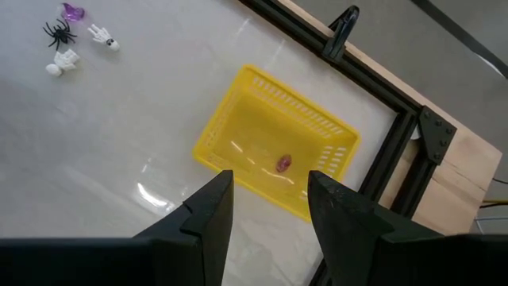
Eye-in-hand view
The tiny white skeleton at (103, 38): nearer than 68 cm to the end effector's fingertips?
yep
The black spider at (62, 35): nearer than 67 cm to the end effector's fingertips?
yep
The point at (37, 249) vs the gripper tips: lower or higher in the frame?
lower
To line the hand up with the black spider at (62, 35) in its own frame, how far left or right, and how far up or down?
left: 22.4 cm and up: 6.8 cm
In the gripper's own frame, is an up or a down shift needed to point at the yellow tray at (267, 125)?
down
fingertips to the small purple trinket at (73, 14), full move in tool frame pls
left: 21.4 cm, up: 9.0 cm and forward: 22.5 cm
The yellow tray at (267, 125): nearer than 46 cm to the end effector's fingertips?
yep
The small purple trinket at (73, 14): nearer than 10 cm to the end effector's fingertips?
nope
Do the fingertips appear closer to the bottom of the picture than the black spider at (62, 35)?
yep
